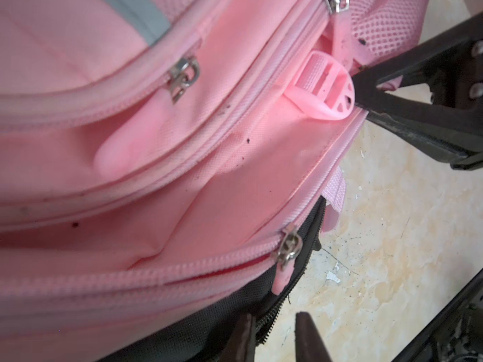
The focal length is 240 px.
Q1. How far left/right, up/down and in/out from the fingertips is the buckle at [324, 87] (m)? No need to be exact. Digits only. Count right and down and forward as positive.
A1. [0.03, -0.08, 0.08]

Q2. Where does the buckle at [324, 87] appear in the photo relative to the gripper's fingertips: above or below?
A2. above

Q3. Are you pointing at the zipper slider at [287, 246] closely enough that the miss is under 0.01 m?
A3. no

